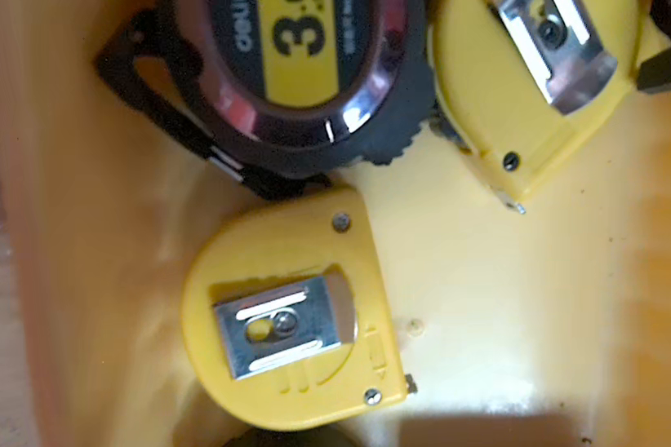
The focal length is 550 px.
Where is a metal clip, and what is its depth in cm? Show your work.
Location: (539, 7)
Edge pixels: (519, 52), (587, 12)
Apparent span = √((587 - 519)² + (52 - 12)²) = 79 px
True span ≈ 1.8 cm
Depth = focal length · true span / apparent span = 550 · 1.8 / 79 = 12.5 cm
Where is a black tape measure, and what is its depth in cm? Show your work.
Location: (283, 24)
Edge pixels: (134, 16), (423, 0)
Apparent span = √((423 - 134)² + (16 - 0)²) = 289 px
True span ≈ 6.1 cm
Depth = focal length · true span / apparent span = 550 · 6.1 / 289 = 11.6 cm
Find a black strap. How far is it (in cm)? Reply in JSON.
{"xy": [136, 42], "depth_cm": 11.4}
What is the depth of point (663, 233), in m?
0.16
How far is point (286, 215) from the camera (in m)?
0.14
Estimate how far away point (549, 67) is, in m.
0.13
